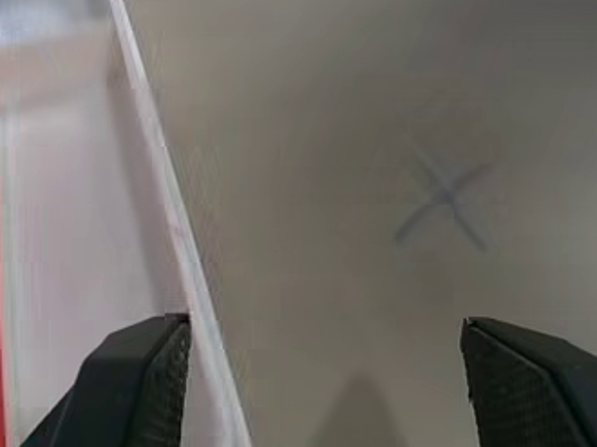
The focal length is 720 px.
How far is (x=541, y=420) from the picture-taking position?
0.075m

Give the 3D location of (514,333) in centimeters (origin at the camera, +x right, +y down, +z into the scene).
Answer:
(2.8, 1.4, 9.3)

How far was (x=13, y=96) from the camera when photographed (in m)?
0.211

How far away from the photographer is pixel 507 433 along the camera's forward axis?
85 mm

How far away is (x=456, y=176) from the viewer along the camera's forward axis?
0.598 ft

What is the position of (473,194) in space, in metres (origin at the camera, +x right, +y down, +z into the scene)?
(0.043, -0.007, 0.178)

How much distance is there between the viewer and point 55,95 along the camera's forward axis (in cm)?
21.3

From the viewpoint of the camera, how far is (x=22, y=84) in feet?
0.691

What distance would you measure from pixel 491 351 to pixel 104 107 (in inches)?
5.90

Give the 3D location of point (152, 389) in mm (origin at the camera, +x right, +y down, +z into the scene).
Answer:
(-16, 18, 76)

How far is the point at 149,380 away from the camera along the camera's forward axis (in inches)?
2.94

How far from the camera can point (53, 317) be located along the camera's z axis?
0.519 feet

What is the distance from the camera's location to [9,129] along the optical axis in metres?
0.204

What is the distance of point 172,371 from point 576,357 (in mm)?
49
